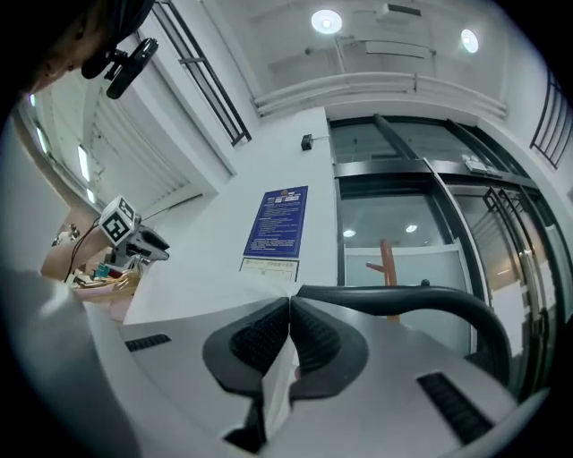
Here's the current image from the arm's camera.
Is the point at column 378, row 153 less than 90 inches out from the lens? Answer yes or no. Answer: Yes
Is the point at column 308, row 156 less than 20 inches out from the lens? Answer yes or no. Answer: No
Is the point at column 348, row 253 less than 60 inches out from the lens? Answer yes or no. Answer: Yes
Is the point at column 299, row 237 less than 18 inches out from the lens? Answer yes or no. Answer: No
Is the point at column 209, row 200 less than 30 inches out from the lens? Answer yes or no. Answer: No
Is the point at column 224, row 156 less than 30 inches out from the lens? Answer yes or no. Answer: No
